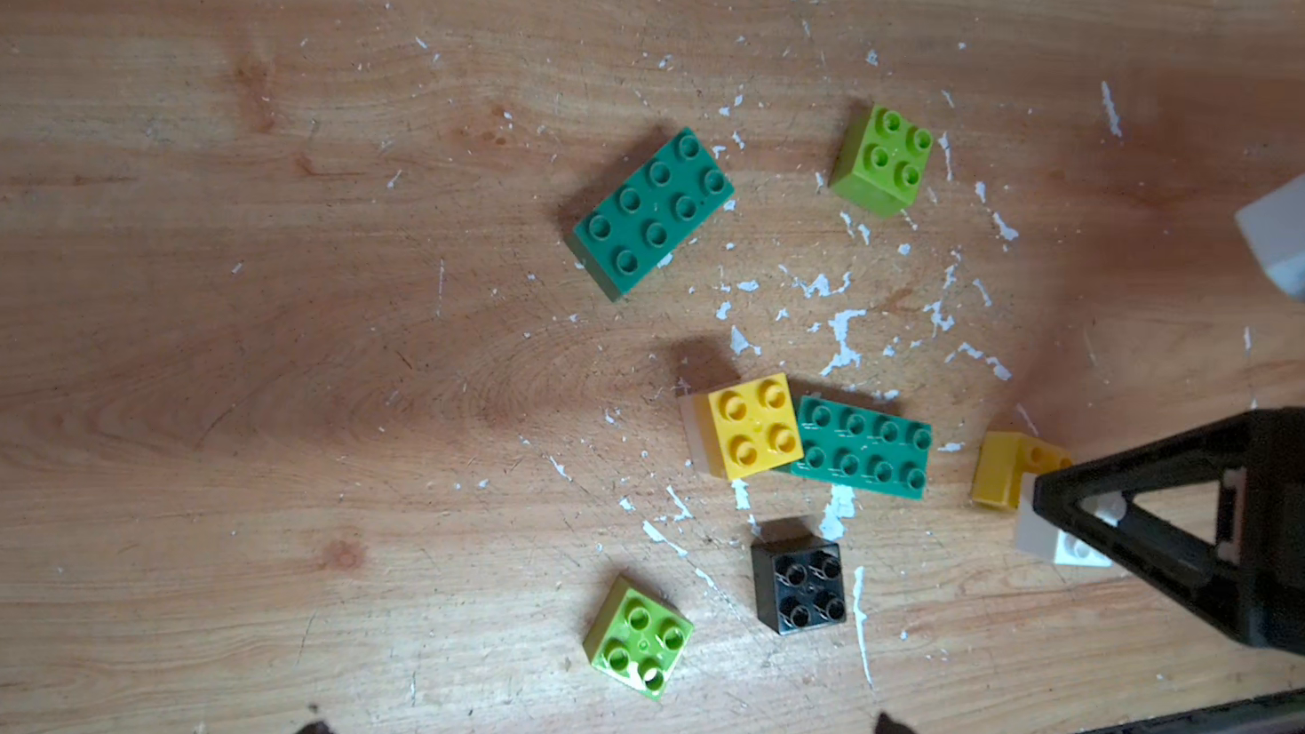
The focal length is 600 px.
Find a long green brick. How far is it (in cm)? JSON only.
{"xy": [668, 198], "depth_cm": 24.1}
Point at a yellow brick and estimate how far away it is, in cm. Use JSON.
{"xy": [1011, 454], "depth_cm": 27.6}
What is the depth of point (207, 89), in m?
0.225
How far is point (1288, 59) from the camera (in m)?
0.330
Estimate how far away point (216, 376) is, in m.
0.224
